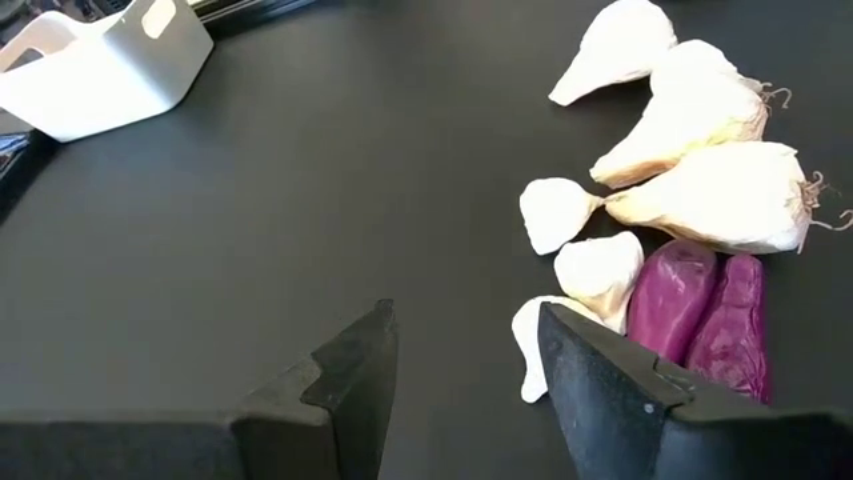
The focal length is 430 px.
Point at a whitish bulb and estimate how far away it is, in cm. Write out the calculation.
Location: (629, 38)
Edge pixels: (584, 35), (634, 79)
Size in the image = sqrt((634 - 584)^2 + (79 - 35)^2) = 67 px
Real size ≈ 3.7 cm
Depth = focal length * real size / size in the image = 430 * 3.7 / 67 = 23.7 cm
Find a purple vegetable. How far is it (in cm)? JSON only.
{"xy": [676, 279], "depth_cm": 14.4}
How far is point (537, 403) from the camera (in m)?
0.166
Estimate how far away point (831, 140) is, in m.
0.184
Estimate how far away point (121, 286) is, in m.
0.295
